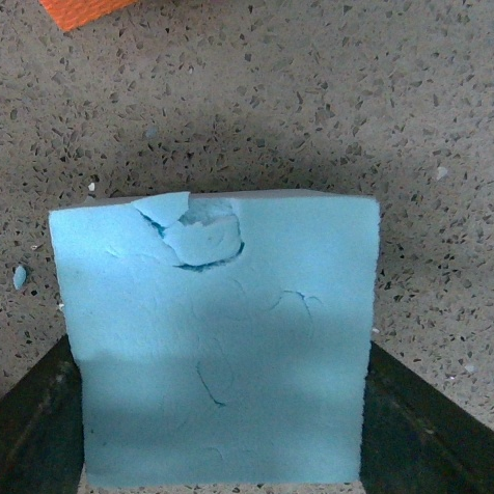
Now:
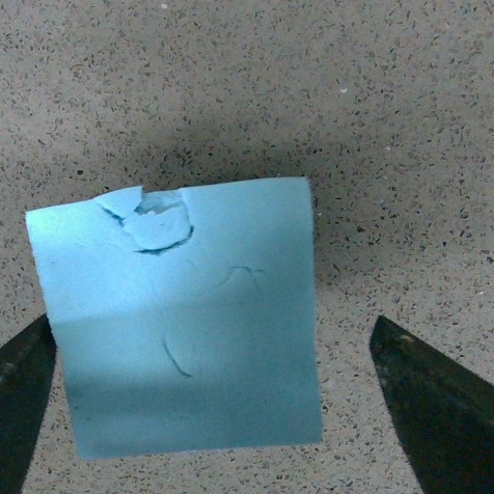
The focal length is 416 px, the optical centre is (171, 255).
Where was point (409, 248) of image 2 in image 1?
out of view
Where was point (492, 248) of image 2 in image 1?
out of view
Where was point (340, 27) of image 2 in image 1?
out of view
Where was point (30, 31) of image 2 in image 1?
out of view
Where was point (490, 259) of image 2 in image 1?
out of view
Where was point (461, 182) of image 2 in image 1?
out of view
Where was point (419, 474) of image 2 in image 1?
on the gripper
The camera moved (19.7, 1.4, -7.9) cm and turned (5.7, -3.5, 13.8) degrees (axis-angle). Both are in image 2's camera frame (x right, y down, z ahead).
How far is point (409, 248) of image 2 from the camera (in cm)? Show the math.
Match in image 1: out of view, so can't triangulate
Depth ~ 20.5 cm
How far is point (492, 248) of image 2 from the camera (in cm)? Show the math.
Match in image 1: out of view, so can't triangulate
Depth ~ 20.1 cm
